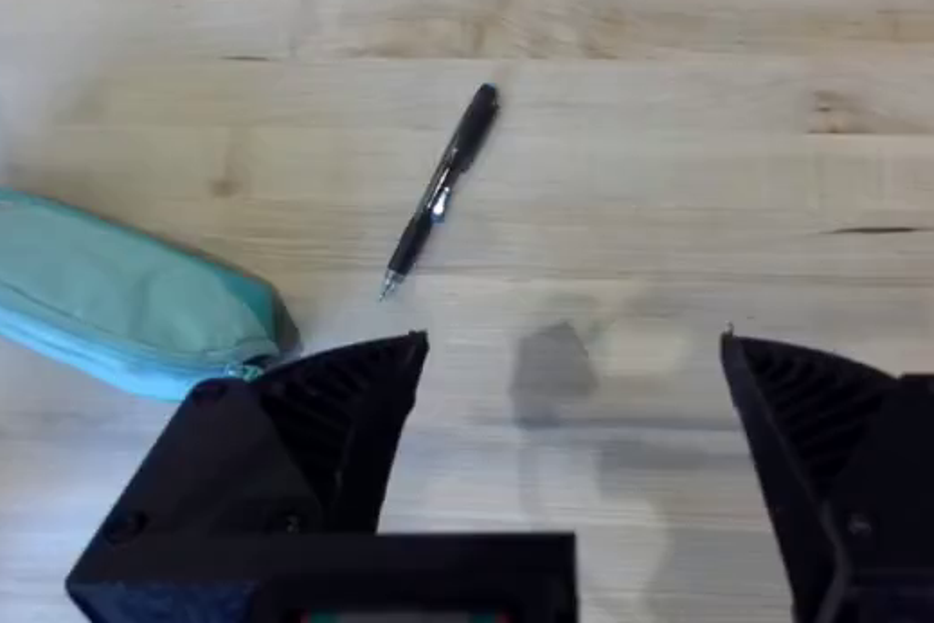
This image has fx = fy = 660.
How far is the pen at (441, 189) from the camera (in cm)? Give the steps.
Physical size ≈ 14.2 cm
Opposite edges: (390, 292), (494, 86)
Size in pixels = √((494 - 390)² + (292 - 86)²) = 231 px
Distance from the camera = focal length · physical size / size in pixels = 660 · 14.2 / 231 = 40.6 cm
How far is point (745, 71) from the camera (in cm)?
40.3
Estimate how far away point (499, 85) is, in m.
0.412
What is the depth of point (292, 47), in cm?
42.1
